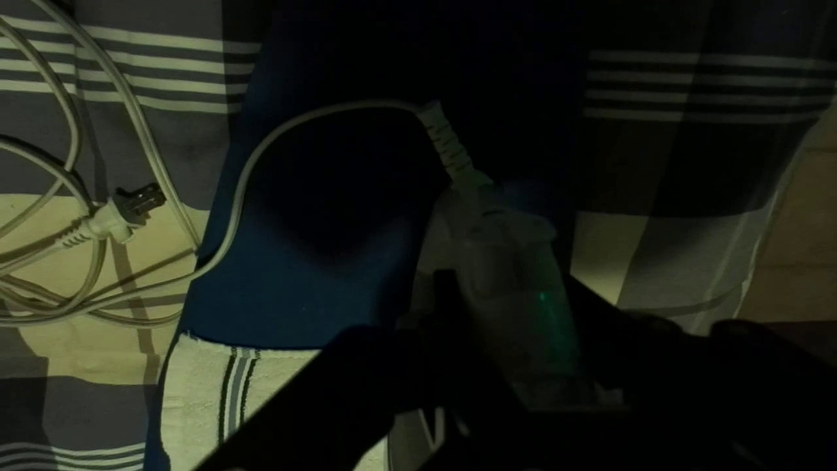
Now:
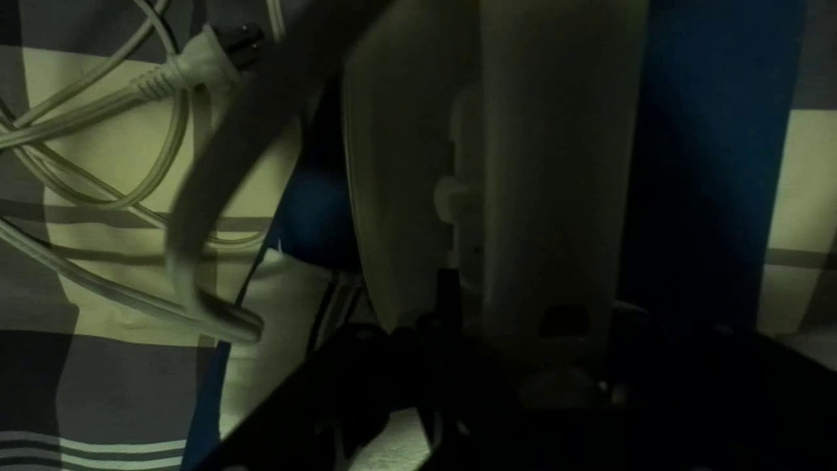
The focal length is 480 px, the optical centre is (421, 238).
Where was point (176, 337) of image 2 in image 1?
[126, 379]
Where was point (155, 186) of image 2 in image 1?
[89, 288]
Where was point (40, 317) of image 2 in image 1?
[19, 371]
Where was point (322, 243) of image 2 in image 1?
[220, 330]
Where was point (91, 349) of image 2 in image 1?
[63, 389]
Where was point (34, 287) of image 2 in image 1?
[9, 352]
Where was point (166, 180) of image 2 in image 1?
[97, 283]
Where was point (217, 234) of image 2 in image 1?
[144, 313]
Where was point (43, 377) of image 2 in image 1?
[30, 409]
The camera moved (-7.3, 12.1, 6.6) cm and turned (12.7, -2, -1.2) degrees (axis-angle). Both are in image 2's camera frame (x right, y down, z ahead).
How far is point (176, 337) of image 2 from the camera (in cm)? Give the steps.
Match in image 1: (126, 379)
Lens distortion: small
With the camera's turn undone = (126, 379) rotated by (-12.7, 2, 1.2) degrees = (118, 493)
Shift in y = 493 − 337 = 156 px
Pixels from centre = 493 − 238 = 255 px
Depth = (focal length × move down − pixels from centre × move ahead) / shift = (480 × 12.1 − 255 × 6.6) / 156 = (5808 − 1683) / 156 = 4125 / 156 = 26.4 cm
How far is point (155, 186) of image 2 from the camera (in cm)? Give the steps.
Match in image 1: (89, 288)
Lens distortion: small
With the camera's turn undone = (89, 288) rotated by (-12.7, 2, 1.2) degrees = (96, 390)
Shift in y = 390 − 186 = 204 px
Pixels from centre = 390 − 238 = 152 px
Depth = (focal length × move down − pixels from centre × move ahead) / shift = (480 × 12.1 − 152 × 6.6) / 204 = (5808 − 1003.2) / 204 = 4804.8 / 204 = 23.6 cm
